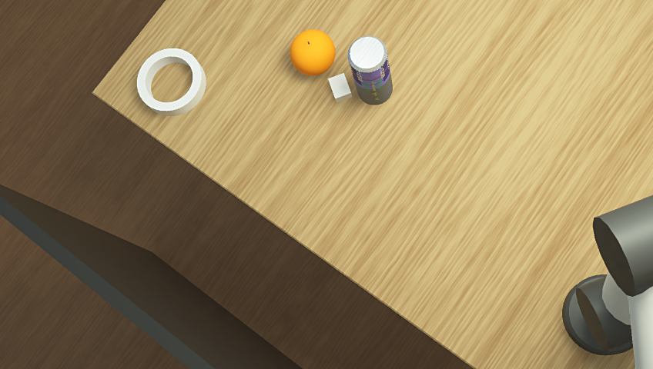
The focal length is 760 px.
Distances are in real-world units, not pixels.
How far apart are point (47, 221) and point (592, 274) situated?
79.1cm

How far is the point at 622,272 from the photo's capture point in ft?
2.252

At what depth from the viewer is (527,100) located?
3.612 feet

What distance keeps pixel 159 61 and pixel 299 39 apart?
0.230m

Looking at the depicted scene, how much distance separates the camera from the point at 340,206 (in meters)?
1.102

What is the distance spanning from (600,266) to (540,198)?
0.394 feet

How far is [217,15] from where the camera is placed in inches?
47.56

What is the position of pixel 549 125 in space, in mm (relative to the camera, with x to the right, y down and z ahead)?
(318, -84, 1087)

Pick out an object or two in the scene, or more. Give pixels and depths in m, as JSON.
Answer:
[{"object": "can", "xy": [370, 69], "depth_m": 1.006}, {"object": "block", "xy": [339, 88], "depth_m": 1.129}]

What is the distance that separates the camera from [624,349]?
3.172ft

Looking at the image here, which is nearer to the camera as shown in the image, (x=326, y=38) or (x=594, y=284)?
(x=594, y=284)

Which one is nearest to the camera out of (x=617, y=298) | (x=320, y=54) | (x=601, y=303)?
(x=617, y=298)

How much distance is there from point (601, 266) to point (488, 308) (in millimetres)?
161

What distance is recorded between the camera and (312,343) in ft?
5.484

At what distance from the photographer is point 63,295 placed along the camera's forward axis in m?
1.782

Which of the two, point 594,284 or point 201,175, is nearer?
point 594,284

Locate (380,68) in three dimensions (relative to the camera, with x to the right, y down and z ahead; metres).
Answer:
(0.071, -0.154, 1.008)

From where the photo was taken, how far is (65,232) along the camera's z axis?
1165 mm
